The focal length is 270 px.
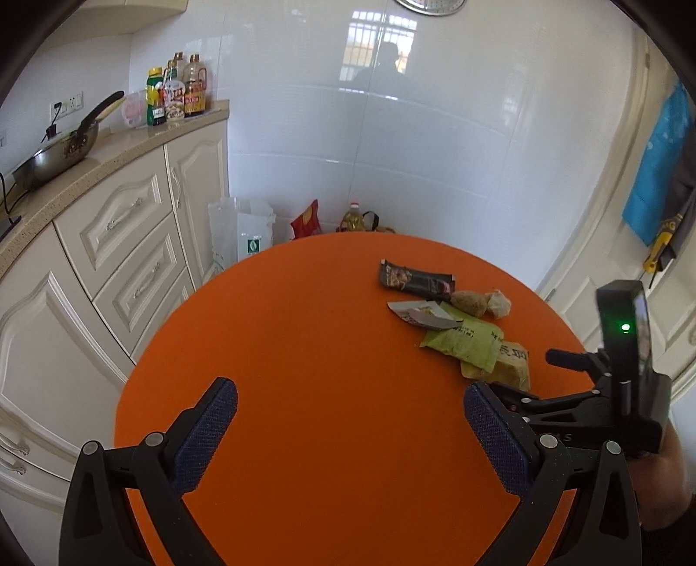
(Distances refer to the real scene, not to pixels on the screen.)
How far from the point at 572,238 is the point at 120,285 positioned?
73.84 inches

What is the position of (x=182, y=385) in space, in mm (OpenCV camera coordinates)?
(-172, 94, 239)

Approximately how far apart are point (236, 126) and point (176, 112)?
0.942 ft

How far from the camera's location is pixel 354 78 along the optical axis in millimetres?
794

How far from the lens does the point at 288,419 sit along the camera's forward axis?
242mm

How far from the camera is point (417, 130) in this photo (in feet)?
3.045

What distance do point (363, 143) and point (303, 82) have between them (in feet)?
1.167

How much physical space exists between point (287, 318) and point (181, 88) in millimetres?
980

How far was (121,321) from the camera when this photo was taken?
54.6cm

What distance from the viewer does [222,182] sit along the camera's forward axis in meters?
1.024

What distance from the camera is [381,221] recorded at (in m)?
1.242

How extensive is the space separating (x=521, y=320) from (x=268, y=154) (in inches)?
43.24

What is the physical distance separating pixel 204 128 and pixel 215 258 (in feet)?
1.907

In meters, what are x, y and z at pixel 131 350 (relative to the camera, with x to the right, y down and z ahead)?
(-0.621, 0.161, 0.598)

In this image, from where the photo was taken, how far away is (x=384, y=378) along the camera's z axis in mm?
293

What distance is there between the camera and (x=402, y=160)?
102.3 cm

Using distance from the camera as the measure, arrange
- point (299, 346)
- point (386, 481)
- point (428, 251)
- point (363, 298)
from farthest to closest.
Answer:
point (428, 251), point (363, 298), point (299, 346), point (386, 481)

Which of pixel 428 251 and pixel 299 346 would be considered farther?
pixel 428 251

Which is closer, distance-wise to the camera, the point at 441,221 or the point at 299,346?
the point at 299,346

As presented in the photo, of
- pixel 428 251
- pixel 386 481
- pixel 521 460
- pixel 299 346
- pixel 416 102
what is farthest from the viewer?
pixel 416 102

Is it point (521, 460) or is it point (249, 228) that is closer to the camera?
point (521, 460)

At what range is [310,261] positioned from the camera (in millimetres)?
403

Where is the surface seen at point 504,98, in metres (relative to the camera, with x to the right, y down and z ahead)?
(0.639, -0.796, 0.760)
